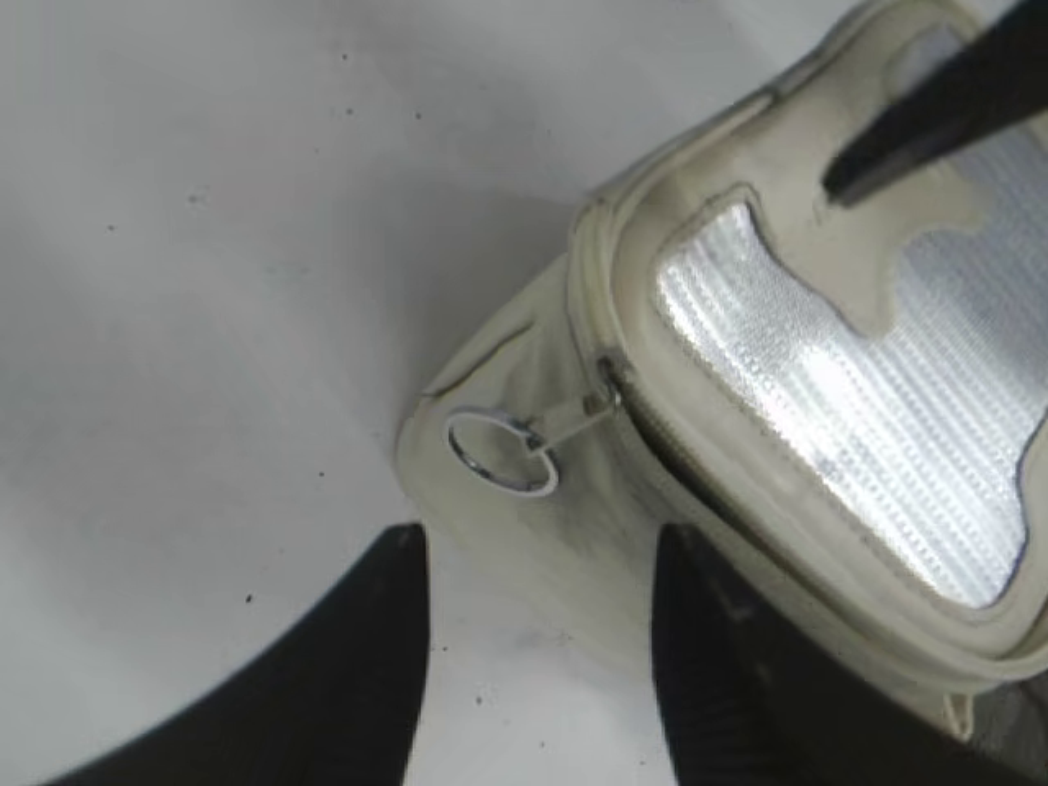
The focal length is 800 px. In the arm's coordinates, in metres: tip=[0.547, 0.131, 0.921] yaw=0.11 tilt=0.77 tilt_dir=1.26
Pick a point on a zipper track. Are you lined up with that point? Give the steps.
Zipper track: at (690, 475)
Spot straight below the gripper: (356, 619)
Offset right in the image ≈ 0.040 m
Offset up in the image ≈ 0.025 m
Image right, in the arm's axes = (cos(yaw), sin(yaw)) = (cos(0.11), sin(0.11)) = (0.994, 0.110)
Image up, in the arm's axes = (-sin(yaw), cos(yaw)) = (-0.110, 0.994)
Move = offset right × image right + offset up × image up = 0.040 × (0.994, 0.110) + 0.025 × (-0.110, 0.994) = (0.037, 0.029) m
New position = tip + move = (0.547, 0.131) + (0.037, 0.029) = (0.584, 0.160) m
Distance to move = √(0.037² + 0.029²) = 0.047 m
Lined up (within 0.02 m)? 0.047 ≥ 0.02, so no
